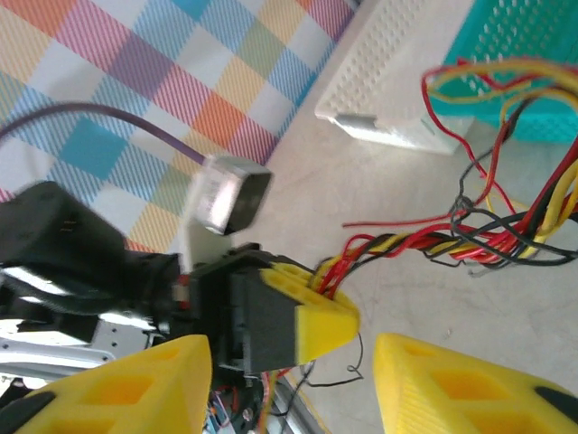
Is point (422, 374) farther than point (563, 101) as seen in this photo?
No

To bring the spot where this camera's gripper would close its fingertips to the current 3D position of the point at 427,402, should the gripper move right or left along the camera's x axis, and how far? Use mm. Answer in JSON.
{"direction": "right", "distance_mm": 23}

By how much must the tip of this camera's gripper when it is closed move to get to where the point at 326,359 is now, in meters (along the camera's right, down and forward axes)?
(0.048, 0.134, 0.332)

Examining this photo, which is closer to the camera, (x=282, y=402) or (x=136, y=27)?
(x=282, y=402)

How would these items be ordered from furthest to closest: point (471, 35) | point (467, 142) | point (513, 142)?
point (467, 142) > point (513, 142) > point (471, 35)

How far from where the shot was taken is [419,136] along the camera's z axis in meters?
0.402

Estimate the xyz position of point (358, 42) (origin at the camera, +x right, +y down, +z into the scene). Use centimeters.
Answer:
(11.1, -26.5, 53.3)

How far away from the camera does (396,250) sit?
0.184 metres

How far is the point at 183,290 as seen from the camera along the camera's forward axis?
0.198 meters

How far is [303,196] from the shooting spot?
603 millimetres

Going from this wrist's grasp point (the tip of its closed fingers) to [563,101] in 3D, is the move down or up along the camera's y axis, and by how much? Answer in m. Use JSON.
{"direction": "up", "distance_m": 0.111}

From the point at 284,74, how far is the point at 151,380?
796mm

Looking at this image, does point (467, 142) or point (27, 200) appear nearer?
point (27, 200)

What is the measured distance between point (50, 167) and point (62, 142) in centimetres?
5.0

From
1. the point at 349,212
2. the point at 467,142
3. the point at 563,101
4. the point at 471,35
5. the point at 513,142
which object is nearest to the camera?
the point at 563,101

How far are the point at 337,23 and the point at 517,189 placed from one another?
2.107ft

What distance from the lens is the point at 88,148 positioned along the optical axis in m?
0.642

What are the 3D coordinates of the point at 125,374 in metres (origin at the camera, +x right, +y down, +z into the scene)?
(-0.032, 0.032, 0.072)

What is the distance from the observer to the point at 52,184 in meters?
0.210

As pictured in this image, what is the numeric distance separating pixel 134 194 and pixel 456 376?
71.7 centimetres

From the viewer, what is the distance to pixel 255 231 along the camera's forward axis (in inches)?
26.55

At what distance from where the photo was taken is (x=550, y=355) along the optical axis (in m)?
0.270

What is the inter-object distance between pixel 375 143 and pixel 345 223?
0.432 ft

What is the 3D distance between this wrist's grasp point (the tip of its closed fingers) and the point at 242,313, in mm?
120

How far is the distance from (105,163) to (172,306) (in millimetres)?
554

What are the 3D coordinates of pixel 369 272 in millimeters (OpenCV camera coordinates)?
(103, 66, 432)

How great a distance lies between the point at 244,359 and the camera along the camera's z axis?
0.685 feet
